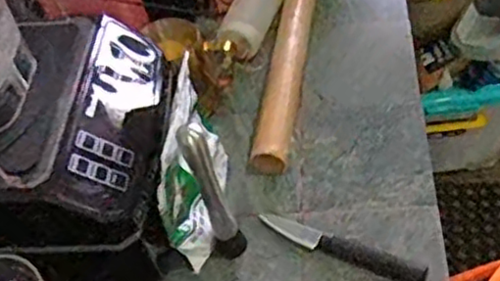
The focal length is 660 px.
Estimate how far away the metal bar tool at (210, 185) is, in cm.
62.7
